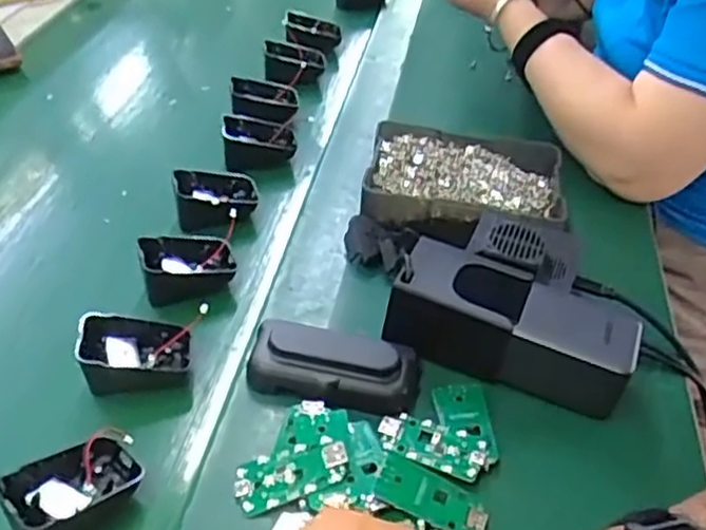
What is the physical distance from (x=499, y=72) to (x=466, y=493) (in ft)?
1.86

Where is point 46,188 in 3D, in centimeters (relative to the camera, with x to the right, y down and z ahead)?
(-26.7, -6.7, 64.1)

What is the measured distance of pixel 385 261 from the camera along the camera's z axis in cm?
55.7

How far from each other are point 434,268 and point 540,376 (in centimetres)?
9.7

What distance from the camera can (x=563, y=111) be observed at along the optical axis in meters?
0.66

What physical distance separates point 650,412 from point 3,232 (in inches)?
20.15

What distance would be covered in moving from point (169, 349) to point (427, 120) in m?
0.53

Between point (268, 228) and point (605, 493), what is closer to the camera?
point (605, 493)

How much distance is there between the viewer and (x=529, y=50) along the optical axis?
69.3 centimetres

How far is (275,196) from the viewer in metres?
0.66

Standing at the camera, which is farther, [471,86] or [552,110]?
[471,86]

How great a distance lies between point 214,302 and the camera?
54.5cm

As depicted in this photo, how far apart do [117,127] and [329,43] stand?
0.860ft

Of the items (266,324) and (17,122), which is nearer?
(266,324)

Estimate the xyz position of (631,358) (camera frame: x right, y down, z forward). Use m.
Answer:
(0.171, 0.057, 0.449)

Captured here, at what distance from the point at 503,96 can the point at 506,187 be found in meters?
0.29

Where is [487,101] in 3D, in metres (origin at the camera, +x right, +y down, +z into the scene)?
(0.160, -0.194, 0.873)

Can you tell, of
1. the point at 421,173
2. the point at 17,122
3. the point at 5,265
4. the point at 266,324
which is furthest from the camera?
the point at 17,122

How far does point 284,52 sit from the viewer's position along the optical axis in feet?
2.66

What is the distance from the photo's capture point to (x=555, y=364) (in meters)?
0.46

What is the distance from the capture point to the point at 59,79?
959 mm

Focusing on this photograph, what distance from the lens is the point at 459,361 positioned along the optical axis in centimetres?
48.9

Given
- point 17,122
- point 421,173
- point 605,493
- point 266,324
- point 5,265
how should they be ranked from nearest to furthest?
point 605,493
point 266,324
point 5,265
point 421,173
point 17,122
